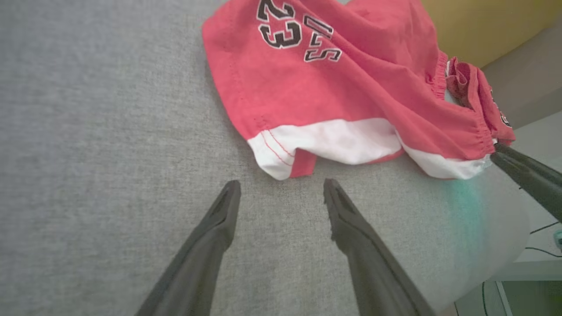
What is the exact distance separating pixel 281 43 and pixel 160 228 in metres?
0.132

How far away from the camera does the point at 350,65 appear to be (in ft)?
0.491

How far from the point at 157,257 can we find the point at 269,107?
9.9 cm

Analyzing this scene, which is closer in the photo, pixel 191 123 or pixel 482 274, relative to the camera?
pixel 191 123

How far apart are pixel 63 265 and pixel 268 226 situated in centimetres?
9.1

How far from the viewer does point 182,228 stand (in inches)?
4.09

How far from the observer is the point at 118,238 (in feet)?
0.297

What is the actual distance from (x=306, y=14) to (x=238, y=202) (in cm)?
13.6

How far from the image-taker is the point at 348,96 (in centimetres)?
16.1

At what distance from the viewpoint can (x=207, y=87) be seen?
130 mm

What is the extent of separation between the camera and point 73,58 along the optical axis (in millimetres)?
99

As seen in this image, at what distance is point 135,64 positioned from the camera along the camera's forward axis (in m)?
0.113

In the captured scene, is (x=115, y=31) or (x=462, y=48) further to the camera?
(x=462, y=48)

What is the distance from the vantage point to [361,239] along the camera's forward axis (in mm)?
70

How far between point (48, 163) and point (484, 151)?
1.107 feet

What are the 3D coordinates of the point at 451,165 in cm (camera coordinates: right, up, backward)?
(16.5, 0.3, -20.4)

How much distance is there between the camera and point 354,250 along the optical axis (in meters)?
0.071

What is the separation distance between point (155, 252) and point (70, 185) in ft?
0.148

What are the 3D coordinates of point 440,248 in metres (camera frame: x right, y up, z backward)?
(0.168, -0.085, -0.220)

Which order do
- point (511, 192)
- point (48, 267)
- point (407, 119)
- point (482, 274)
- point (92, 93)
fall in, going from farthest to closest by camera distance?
point (511, 192) > point (482, 274) > point (407, 119) > point (92, 93) > point (48, 267)

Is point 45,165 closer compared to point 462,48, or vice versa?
point 45,165

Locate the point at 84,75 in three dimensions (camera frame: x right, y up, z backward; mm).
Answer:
(-95, 45, -99)

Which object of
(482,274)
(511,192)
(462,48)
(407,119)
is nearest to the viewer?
(407,119)
